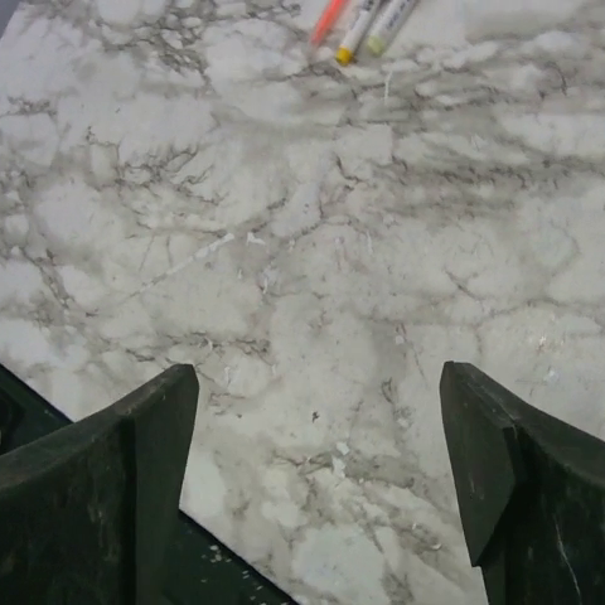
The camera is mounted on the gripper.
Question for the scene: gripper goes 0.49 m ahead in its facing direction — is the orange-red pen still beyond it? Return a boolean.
false
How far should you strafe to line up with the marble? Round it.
0.12 m to the right, roughly.
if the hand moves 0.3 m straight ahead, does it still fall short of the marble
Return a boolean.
false
